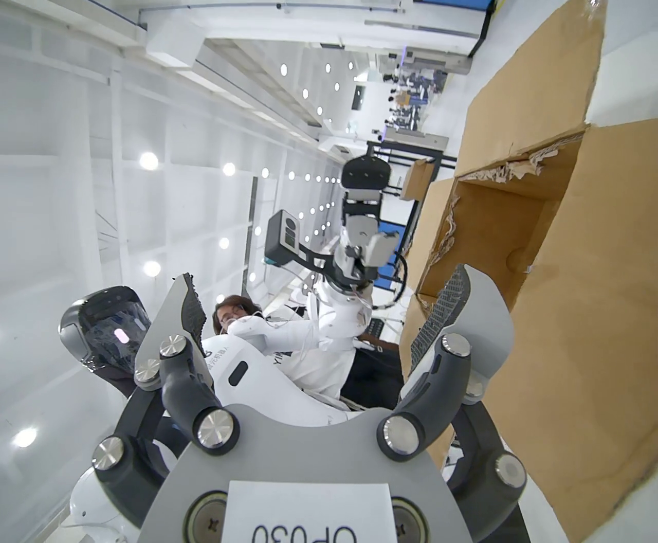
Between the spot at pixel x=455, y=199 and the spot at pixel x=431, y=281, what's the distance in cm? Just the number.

16.2

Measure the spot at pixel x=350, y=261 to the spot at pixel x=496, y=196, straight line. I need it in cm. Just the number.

33.2

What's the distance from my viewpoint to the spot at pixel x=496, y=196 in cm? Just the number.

41.3

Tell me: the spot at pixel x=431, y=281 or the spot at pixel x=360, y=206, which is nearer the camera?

spot at pixel x=360, y=206

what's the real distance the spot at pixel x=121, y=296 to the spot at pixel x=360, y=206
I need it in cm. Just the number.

60.5

